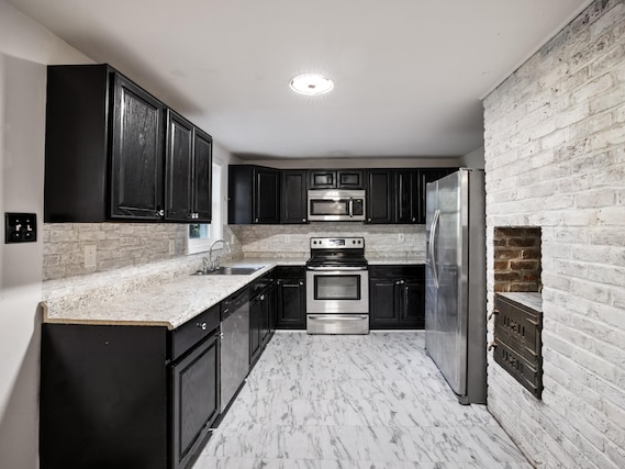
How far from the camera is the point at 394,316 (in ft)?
13.9

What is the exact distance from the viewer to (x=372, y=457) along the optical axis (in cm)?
195

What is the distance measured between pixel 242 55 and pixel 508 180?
1799 mm

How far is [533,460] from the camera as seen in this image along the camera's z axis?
1828 millimetres

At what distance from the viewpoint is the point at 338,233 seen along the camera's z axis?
4878 millimetres

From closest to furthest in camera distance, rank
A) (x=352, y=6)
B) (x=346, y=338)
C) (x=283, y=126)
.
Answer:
(x=352, y=6), (x=283, y=126), (x=346, y=338)

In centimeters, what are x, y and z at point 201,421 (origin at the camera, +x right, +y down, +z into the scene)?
(-64, 108, 197)

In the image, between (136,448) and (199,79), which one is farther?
(199,79)

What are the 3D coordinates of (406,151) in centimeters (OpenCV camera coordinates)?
(123, -108, 428)

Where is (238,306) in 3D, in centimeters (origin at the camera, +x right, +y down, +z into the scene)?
(-58, 57, 266)

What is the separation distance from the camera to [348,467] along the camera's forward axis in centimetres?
188

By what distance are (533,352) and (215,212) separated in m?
3.43

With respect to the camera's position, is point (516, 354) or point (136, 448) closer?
point (136, 448)

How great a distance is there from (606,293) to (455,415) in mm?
1509

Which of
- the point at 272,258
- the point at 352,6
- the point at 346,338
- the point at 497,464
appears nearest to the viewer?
the point at 352,6

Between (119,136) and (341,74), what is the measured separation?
1329mm

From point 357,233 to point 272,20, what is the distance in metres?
3.53

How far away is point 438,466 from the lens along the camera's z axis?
1856 millimetres

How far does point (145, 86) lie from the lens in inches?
93.6

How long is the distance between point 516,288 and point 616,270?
1.07 metres

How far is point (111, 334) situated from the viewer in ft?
5.34

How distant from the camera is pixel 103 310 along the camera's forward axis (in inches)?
71.2

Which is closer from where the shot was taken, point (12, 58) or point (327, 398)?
point (12, 58)
